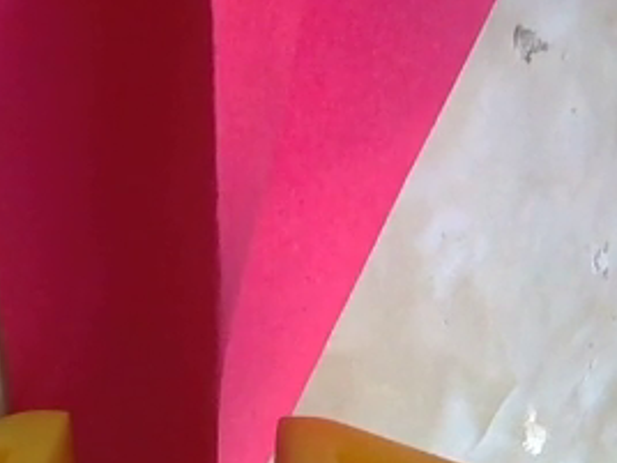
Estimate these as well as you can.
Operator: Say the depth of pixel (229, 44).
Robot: Pixel (229, 44) is at a depth of 10 cm.
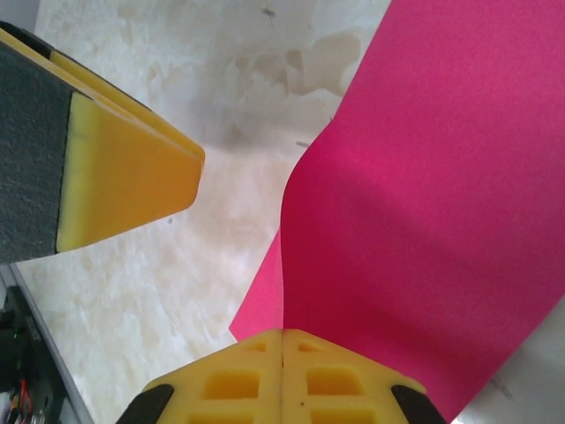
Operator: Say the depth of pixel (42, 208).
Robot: Pixel (42, 208) is at a depth of 7 cm.
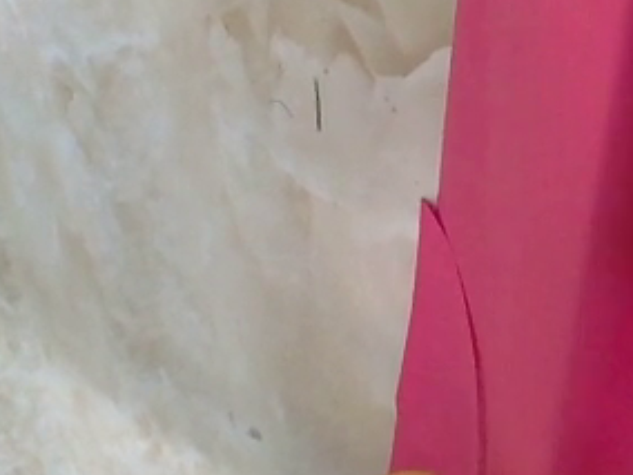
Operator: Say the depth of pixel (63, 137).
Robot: Pixel (63, 137) is at a depth of 26 cm.
